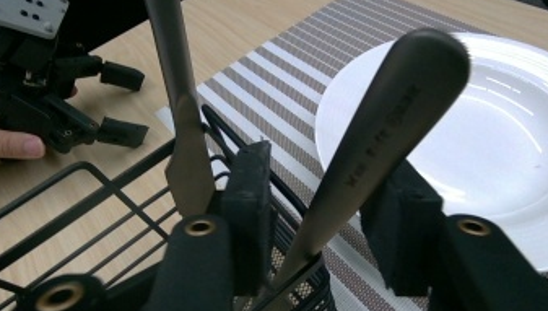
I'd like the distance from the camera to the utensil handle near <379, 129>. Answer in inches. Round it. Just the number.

2

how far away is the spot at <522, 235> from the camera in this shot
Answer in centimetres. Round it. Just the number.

20

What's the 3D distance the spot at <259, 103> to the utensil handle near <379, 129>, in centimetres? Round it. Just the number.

29

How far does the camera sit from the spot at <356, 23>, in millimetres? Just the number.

391

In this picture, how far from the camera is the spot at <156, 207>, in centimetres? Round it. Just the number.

29

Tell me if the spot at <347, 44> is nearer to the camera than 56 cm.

yep

